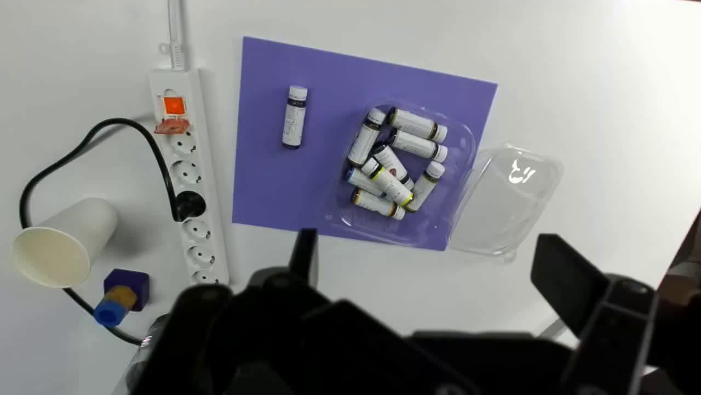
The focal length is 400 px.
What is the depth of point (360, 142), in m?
0.527
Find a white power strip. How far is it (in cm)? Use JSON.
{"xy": [183, 147], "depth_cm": 51.6}
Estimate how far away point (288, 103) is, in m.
0.503
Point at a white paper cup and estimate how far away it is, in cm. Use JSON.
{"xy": [57, 247], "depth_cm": 51.4}
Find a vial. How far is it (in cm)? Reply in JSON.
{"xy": [296, 111], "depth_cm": 50.3}
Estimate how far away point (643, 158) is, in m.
0.582
